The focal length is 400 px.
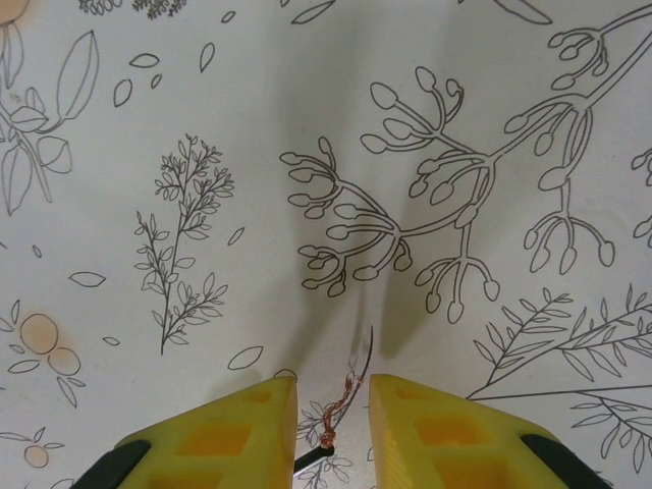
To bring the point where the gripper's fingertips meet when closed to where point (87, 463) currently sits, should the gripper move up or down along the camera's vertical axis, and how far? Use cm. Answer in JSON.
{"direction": "down", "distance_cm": 2.9}

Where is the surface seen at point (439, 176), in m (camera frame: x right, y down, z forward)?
(0.023, -0.014, 0.082)

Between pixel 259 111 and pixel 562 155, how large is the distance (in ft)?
0.204

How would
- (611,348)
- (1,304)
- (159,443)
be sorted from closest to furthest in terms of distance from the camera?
(159,443) → (611,348) → (1,304)

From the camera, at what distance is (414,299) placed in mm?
90

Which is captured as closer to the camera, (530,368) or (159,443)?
(159,443)

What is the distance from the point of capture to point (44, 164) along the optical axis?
95 millimetres

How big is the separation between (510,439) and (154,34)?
103 millimetres

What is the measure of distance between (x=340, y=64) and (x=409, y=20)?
0.015 metres

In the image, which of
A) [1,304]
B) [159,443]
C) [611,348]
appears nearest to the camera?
[159,443]

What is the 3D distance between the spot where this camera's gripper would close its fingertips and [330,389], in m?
0.005

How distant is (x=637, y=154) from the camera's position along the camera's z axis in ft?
0.249

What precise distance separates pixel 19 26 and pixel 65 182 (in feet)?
0.113

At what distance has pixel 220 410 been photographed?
7.5cm

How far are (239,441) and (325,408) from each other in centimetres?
3.3

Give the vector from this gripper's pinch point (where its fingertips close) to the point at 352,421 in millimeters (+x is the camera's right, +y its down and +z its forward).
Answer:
(5, 9, 7)

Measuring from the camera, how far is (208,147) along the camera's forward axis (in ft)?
0.288

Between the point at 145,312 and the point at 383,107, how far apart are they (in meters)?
0.076

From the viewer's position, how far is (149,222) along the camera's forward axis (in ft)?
0.310

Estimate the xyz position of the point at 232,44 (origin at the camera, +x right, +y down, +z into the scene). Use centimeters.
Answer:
(-2.0, -4.1, 8.2)

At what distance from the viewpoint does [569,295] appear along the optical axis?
0.277 feet

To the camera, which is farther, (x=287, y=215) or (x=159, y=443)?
(x=287, y=215)

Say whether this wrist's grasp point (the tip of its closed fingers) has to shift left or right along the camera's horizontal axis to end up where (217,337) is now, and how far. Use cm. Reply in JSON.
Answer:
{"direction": "left", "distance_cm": 2.9}

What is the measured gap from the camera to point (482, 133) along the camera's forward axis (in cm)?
7.9

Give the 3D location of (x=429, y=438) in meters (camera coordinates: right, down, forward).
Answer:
(0.018, 0.036, 0.072)

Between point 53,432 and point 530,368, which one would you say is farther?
point 53,432

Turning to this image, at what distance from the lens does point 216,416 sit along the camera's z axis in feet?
0.239
